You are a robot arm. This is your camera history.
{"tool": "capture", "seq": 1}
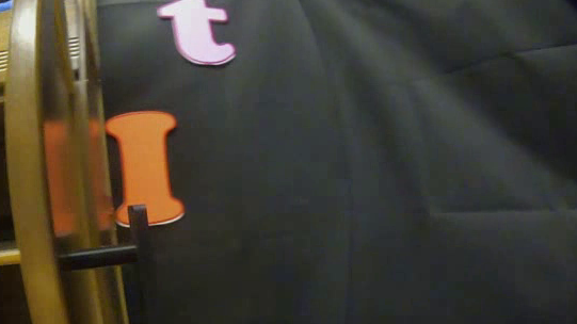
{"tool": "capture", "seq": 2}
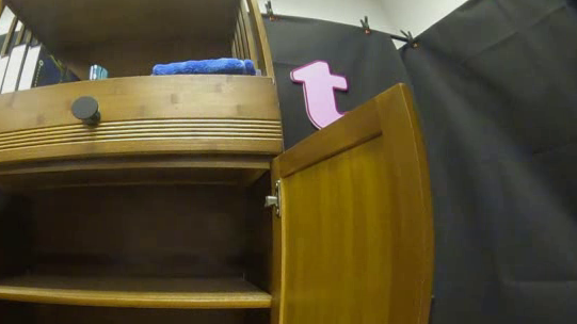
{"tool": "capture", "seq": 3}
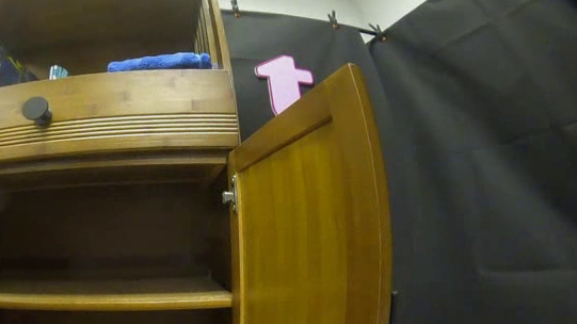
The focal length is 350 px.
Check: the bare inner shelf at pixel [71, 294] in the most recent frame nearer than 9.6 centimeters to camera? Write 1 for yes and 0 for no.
0
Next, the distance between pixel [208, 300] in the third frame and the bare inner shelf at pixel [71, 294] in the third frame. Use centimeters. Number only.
7.4
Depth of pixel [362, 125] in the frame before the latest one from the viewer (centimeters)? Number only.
10.2
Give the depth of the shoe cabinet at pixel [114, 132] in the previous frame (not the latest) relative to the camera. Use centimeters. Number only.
15.1
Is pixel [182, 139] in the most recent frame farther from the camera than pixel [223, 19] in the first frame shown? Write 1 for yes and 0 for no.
0
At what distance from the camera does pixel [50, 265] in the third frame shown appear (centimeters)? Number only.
21.3
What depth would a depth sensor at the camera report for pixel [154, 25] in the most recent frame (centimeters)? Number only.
30.0
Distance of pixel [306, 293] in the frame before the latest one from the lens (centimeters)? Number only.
12.7
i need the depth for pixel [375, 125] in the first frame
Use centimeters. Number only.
40.9
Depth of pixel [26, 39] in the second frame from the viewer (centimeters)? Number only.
24.1
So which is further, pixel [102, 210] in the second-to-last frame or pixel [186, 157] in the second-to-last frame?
pixel [102, 210] in the second-to-last frame
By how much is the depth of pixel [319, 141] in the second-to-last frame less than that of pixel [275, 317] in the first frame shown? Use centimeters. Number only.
22.9
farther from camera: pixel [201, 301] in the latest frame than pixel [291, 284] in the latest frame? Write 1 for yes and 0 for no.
1
